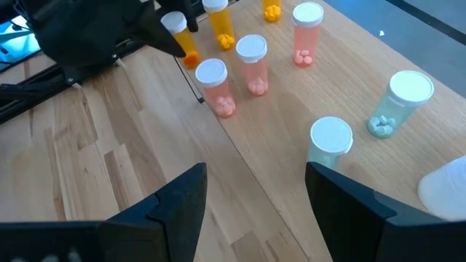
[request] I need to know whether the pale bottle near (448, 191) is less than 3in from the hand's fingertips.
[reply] No.
